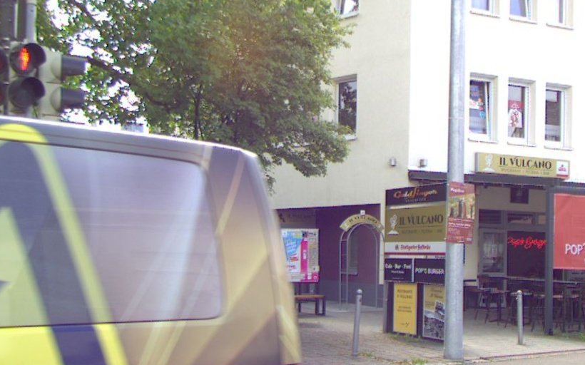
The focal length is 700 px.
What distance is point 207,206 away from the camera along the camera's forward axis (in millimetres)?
2513

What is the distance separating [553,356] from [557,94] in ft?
39.9

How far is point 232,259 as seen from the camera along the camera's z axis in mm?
2505

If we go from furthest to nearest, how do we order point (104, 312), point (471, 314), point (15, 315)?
1. point (471, 314)
2. point (104, 312)
3. point (15, 315)

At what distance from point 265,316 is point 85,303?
0.67 metres

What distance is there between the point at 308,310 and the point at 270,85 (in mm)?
9483

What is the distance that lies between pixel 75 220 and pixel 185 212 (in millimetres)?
395

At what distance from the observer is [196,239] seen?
245 centimetres

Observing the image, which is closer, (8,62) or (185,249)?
(185,249)

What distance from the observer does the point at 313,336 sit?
8.50ft

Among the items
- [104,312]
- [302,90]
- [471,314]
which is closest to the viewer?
[104,312]

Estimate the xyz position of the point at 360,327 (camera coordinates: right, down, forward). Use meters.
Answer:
(0.27, 0.55, 2.74)

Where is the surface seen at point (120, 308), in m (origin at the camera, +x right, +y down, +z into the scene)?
(-0.56, 0.39, 2.24)

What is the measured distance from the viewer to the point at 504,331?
1246cm

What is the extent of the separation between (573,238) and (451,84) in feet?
16.2

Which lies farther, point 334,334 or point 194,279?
point 334,334

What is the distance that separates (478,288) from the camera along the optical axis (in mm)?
18003

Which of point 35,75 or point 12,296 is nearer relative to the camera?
point 12,296

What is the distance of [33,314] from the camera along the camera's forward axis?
81.9 inches

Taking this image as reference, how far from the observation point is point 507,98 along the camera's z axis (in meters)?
19.7

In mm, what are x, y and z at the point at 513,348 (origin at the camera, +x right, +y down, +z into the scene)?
(3293, 2400, 10421)

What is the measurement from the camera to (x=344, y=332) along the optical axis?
268cm

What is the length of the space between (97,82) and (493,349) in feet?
24.4
